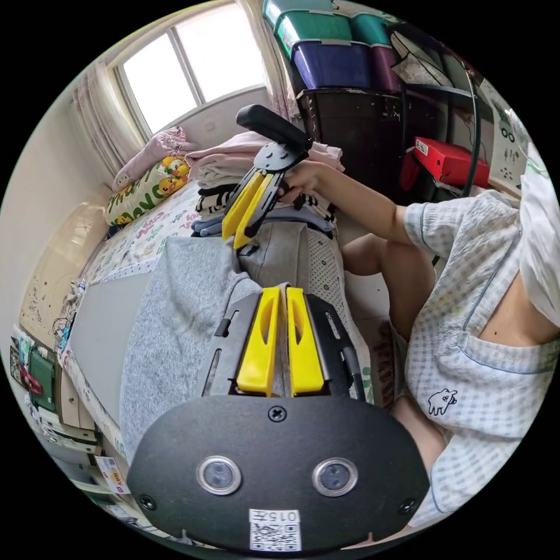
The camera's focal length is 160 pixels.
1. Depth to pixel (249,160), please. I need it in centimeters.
about 32.4 cm
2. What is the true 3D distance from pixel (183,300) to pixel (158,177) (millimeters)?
about 1246 mm
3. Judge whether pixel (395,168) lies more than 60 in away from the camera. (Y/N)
N
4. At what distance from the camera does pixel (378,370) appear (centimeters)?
about 52.9 cm
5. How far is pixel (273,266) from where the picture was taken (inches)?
about 11.5 in
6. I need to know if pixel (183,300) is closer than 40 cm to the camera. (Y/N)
Y
